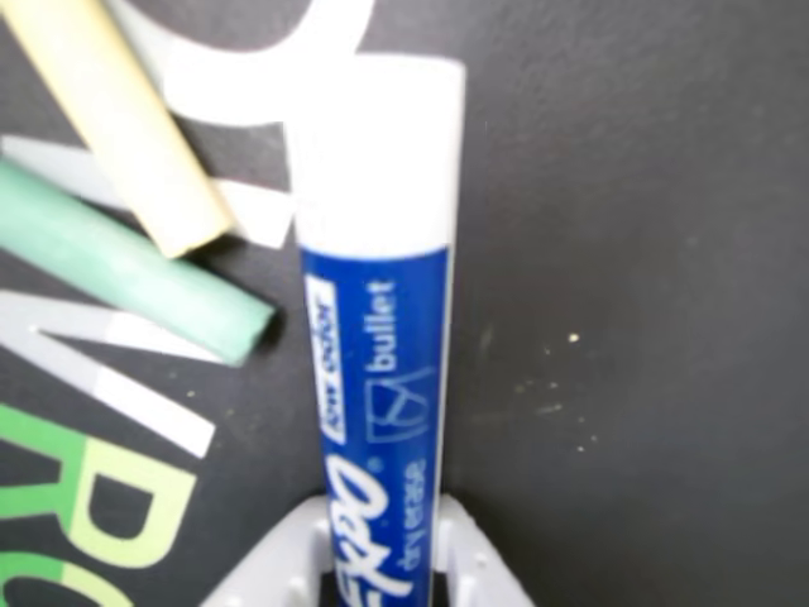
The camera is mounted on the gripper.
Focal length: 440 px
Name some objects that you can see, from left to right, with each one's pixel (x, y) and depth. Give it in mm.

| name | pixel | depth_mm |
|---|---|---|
| green chalk stick | [44, 226] | 53 |
| yellow chalk stick | [75, 46] | 46 |

